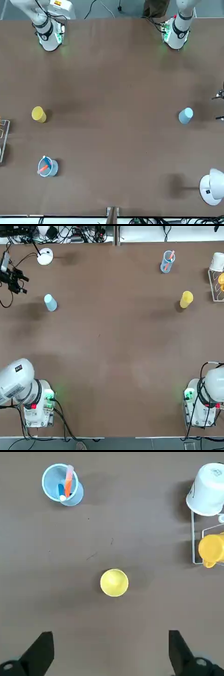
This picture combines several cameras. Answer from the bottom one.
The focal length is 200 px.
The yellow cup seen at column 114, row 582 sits 440 mm from the gripper's fingertips.
